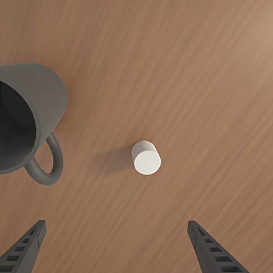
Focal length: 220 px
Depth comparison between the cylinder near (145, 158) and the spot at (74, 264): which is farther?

The spot at (74, 264).

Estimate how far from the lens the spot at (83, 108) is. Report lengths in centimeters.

23.7 centimeters.

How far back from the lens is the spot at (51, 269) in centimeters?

31.2 centimeters.

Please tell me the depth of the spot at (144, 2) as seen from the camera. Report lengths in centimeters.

20.9 centimeters.

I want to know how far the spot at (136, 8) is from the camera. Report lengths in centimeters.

21.0 centimeters.

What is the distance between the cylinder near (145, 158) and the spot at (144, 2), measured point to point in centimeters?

15.0 centimeters.

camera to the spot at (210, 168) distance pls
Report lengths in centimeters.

28.2 centimeters.

